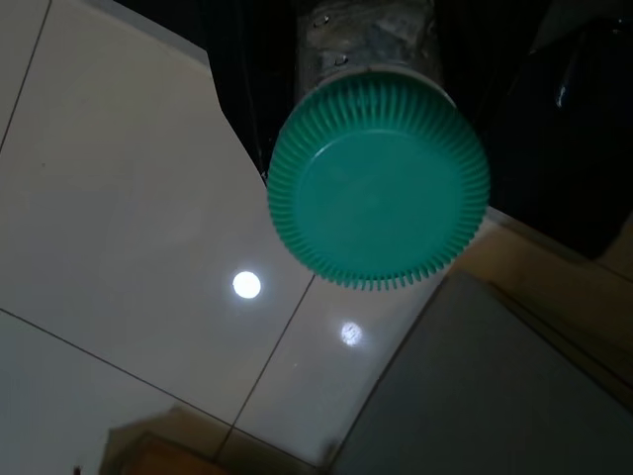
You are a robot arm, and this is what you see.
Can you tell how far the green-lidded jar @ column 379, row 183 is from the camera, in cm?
6.2 cm

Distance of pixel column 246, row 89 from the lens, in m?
0.070 m

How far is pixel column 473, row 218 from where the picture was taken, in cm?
6.7 cm

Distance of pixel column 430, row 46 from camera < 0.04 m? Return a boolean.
false

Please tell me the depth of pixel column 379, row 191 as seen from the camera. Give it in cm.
6.3 cm

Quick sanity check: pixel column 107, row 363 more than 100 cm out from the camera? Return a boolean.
false

